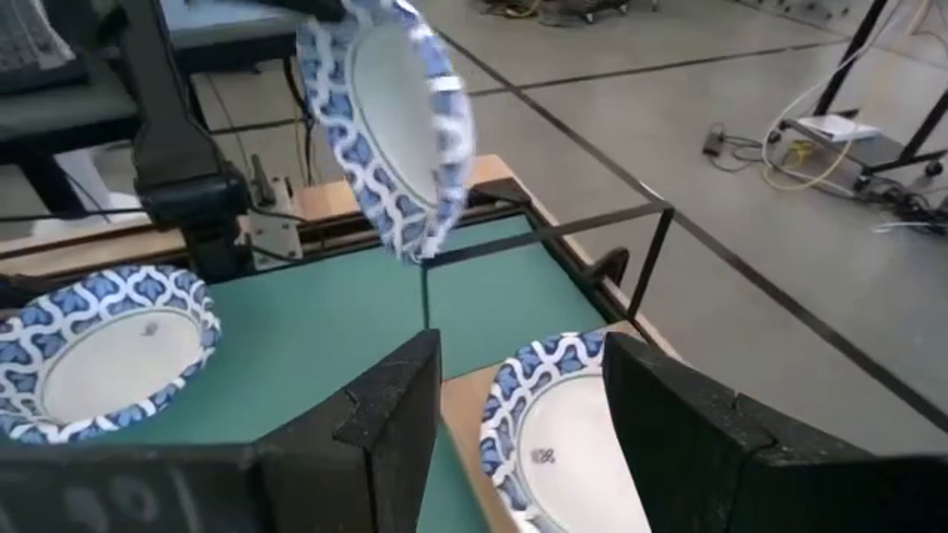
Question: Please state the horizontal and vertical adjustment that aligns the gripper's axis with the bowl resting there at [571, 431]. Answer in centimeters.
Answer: The gripper should go 5.7 cm to the right and 18.7 cm down.

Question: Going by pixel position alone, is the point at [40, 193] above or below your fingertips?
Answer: In the photo, the point at [40, 193] is above the fingertips.

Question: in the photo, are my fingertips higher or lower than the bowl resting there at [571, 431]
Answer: The fingertips are higher in the photo.

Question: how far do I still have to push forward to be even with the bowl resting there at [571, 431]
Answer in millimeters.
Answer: 199 mm from the fingertips.

